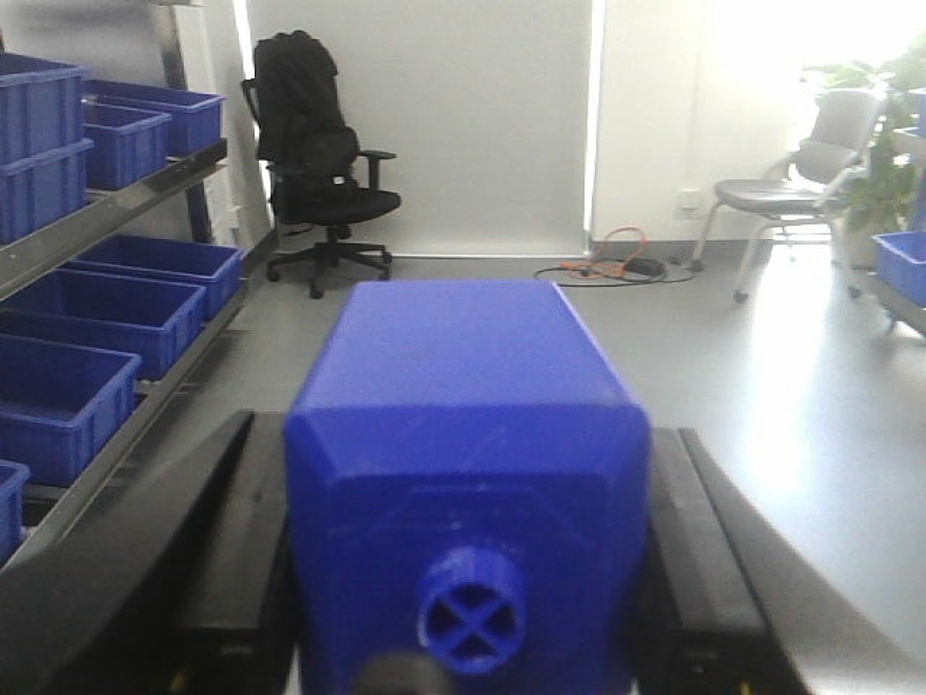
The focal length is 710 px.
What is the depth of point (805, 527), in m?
1.713
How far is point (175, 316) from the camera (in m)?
2.015
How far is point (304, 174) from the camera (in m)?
3.036
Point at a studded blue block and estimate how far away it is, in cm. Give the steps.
Position in the image: (463, 377)
Edge pixels: (287, 487), (647, 487)
Size in the image = 647 - 287 = 360 px
True size: about 4.1 cm
Depth = focal length * true size / size in the image = 710 * 4.1 / 360 = 8.1 cm
